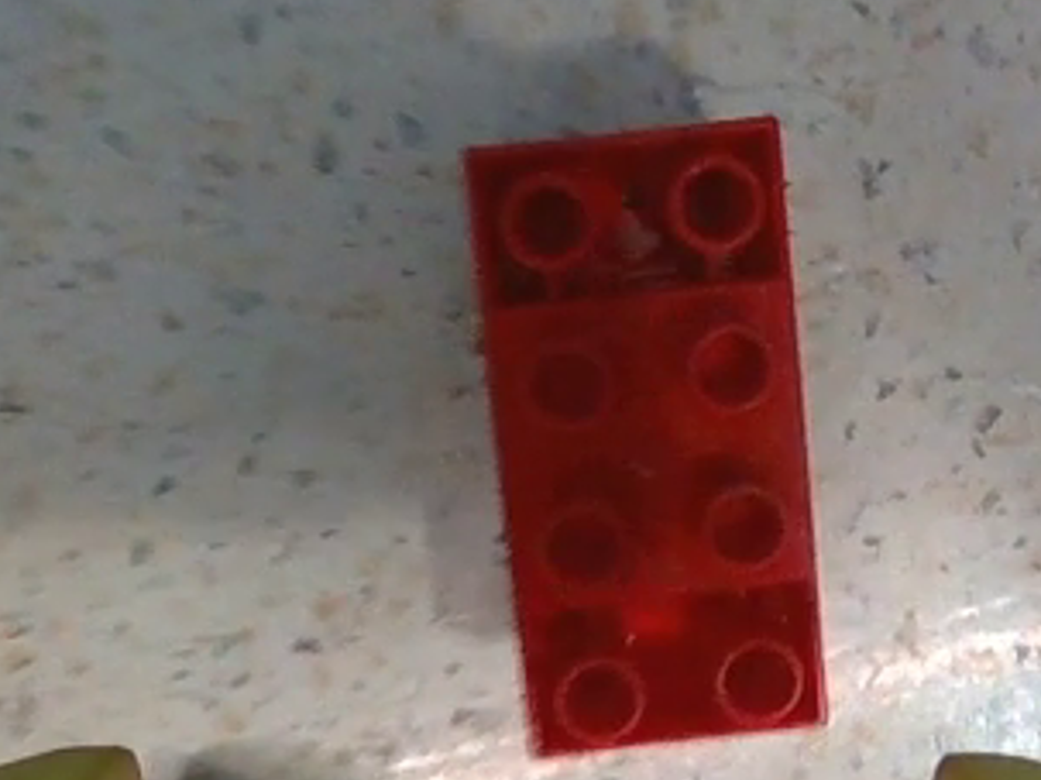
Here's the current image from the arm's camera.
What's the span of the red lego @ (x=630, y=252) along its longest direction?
About 62 millimeters

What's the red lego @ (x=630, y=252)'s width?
About 31 millimeters

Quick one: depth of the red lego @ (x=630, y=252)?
About 134 millimeters

